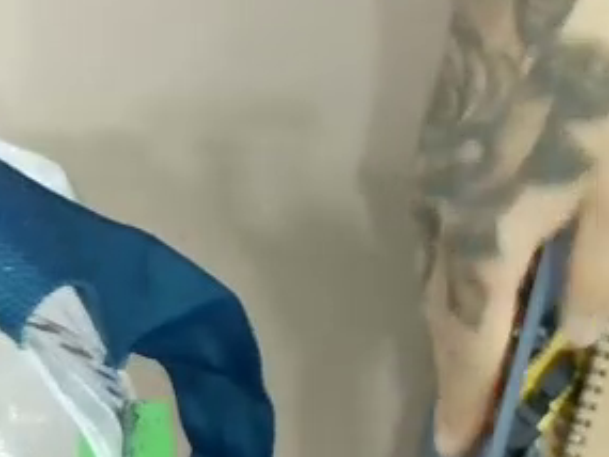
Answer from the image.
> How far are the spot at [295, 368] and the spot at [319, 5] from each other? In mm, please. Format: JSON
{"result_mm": 165}
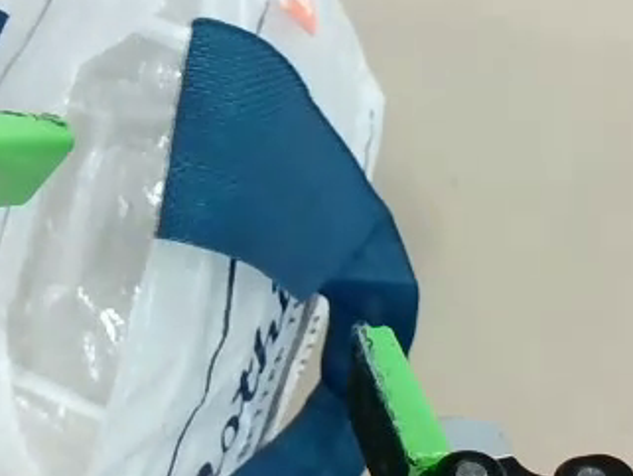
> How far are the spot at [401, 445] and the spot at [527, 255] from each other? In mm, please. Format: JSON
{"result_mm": 308}
